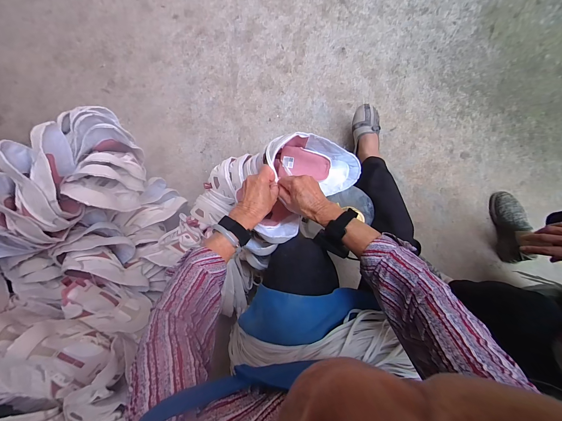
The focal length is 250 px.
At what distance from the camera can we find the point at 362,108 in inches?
30.24

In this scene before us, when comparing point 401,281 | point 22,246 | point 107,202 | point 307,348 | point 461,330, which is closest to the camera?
point 461,330

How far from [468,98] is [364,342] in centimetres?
95.9

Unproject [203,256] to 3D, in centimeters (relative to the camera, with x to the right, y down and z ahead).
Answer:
(-12.3, 7.2, 39.4)

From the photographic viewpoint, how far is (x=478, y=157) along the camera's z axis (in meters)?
0.901

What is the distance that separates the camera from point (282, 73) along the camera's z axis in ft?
2.794

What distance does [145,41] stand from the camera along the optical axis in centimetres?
82.0

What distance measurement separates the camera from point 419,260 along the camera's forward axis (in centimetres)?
38.7

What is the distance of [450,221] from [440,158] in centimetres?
22.7

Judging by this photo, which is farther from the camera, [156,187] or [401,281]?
[156,187]

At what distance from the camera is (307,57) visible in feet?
2.820

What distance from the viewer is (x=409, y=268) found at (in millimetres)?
374

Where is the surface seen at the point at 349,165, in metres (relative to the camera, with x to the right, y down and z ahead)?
(0.165, -0.109, 0.601)

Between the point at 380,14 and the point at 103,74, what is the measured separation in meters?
0.968

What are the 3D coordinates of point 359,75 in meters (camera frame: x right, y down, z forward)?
(0.274, -0.475, 0.876)

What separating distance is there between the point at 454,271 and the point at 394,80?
695mm

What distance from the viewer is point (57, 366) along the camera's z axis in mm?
511

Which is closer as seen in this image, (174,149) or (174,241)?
(174,241)

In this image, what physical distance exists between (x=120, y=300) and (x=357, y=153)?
78.6cm

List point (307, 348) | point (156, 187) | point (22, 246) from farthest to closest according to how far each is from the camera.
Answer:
point (156, 187), point (22, 246), point (307, 348)

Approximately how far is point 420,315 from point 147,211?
697mm

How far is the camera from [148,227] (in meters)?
0.711

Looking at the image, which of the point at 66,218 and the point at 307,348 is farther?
the point at 66,218
